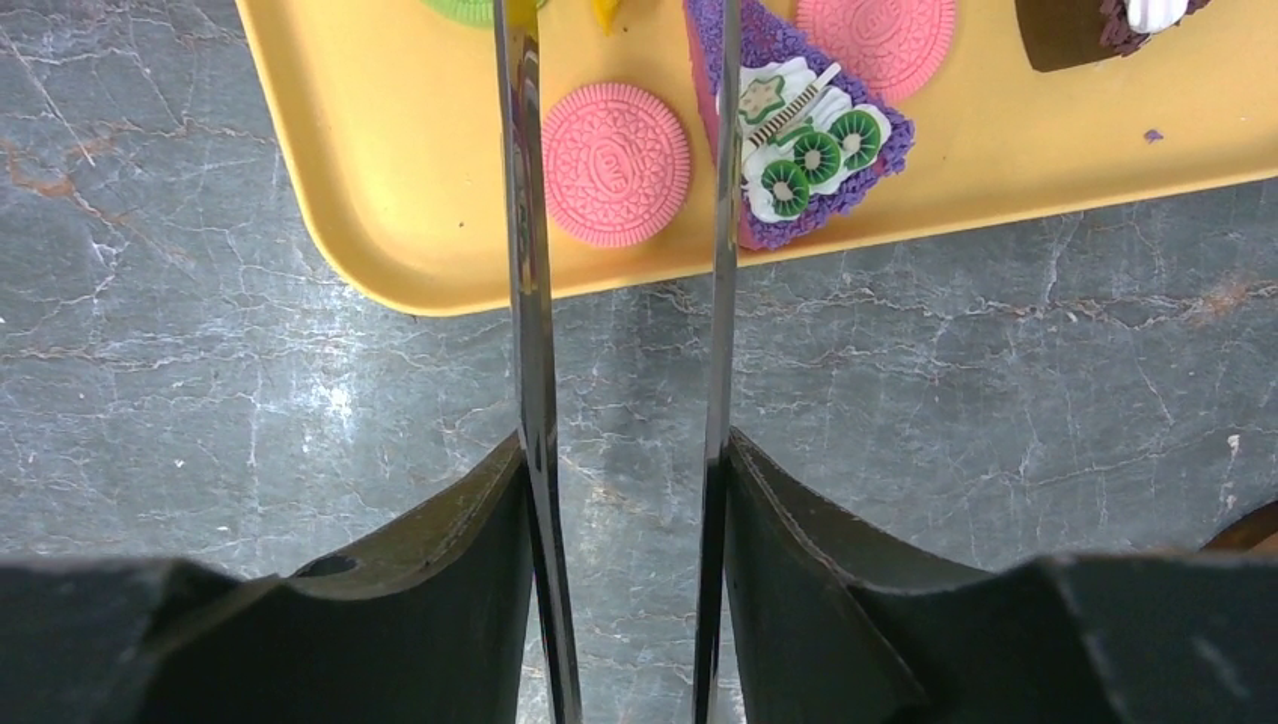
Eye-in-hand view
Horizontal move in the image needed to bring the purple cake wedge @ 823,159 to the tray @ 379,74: left.
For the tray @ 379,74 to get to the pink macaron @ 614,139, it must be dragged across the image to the right.
